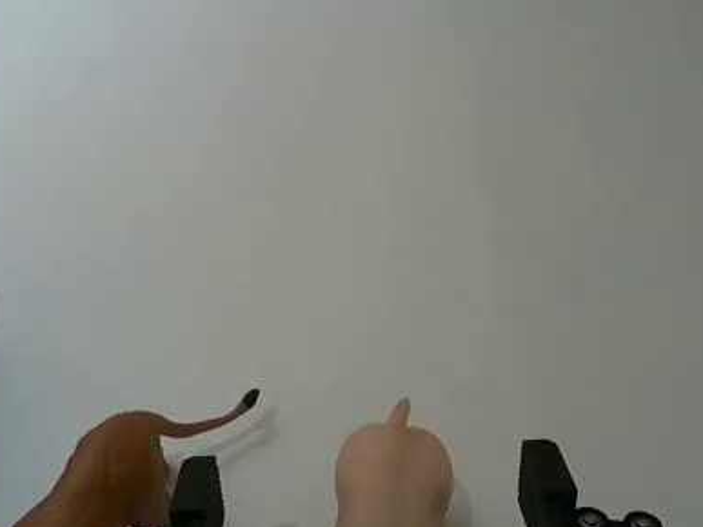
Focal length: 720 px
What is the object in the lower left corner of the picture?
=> A brown toy animal, possibly a lion
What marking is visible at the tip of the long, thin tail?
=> The tip of the tail is dark, nearly black, in contrast to the brown of the rest.
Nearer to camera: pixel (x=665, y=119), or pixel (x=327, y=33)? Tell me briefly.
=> That's pixel (x=665, y=119).
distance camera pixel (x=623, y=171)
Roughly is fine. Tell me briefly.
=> It's about 11 inches away.
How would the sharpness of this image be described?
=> Somewhat soft and slightly grainy
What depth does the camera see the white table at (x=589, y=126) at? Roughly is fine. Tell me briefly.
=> Around 12 inches.
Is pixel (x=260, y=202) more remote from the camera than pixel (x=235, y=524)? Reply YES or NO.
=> YES
